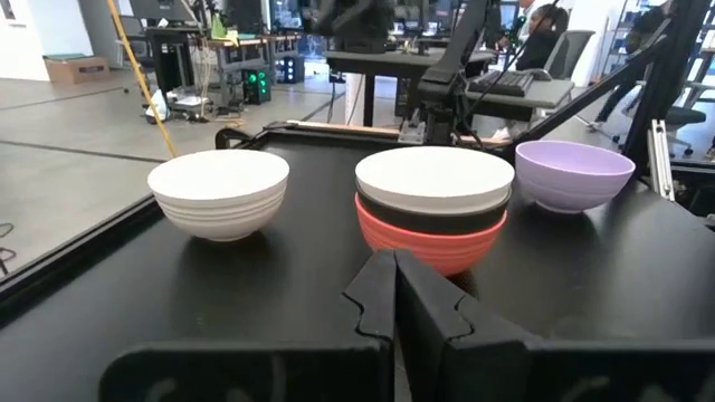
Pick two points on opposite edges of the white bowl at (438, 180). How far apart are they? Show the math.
True size ≈ 14.0 cm
Opposite edges: (358, 180), (512, 180)
Size in pixels = 512 − 358 = 154 px
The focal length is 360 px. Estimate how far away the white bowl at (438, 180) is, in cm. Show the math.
Depth = focal length × true size / size in pixels = 360 × 14.0 / 154 = 32.7 cm
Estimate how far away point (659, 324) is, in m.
0.33
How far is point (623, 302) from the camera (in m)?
0.35
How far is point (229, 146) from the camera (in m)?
0.74
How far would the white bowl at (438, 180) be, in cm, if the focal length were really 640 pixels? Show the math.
Depth = focal length × true size / size in pixels = 640 × 14.0 / 154 = 58.2 cm
